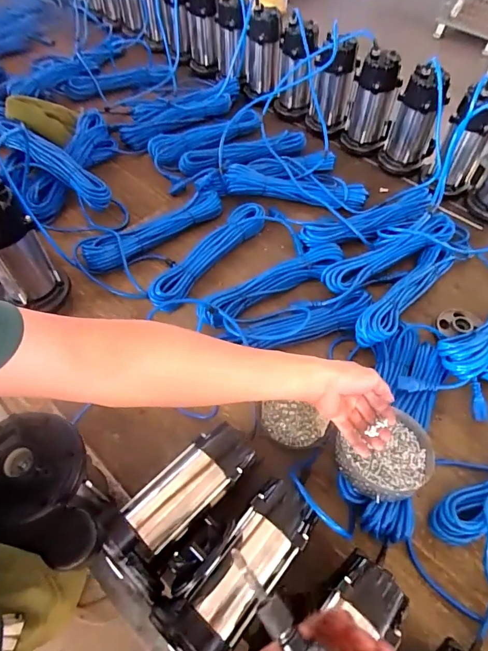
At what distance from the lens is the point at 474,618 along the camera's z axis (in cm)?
56.5

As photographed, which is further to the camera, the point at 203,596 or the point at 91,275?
the point at 91,275

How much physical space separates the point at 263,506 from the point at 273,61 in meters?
1.205

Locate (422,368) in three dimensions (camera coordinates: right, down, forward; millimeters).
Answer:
(312, 76, 728)

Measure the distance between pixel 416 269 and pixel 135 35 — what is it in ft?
4.541

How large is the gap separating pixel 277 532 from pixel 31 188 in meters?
0.926

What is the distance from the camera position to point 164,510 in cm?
54.8

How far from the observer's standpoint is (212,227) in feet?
3.159

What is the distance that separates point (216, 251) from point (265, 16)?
70.1cm

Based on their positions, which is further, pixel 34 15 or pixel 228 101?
pixel 34 15

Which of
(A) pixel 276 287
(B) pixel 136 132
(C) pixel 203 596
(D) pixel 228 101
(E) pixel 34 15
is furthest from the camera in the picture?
(E) pixel 34 15

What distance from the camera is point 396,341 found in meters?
0.762

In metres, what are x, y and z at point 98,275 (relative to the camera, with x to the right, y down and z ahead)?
(-0.312, -0.108, 0.885)

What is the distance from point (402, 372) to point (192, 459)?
0.393 metres

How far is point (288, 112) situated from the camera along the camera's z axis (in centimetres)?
125.4

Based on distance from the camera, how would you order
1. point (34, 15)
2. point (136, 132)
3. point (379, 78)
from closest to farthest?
1. point (379, 78)
2. point (136, 132)
3. point (34, 15)

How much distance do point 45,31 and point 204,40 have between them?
0.691 m

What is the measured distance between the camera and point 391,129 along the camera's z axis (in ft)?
3.648

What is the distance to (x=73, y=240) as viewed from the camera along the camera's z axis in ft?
3.050

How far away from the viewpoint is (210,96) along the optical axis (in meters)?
1.272

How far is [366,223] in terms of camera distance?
3.199 feet

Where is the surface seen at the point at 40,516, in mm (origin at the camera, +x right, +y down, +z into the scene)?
(-197, 185, 396)

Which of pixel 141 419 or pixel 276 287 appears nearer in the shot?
pixel 141 419
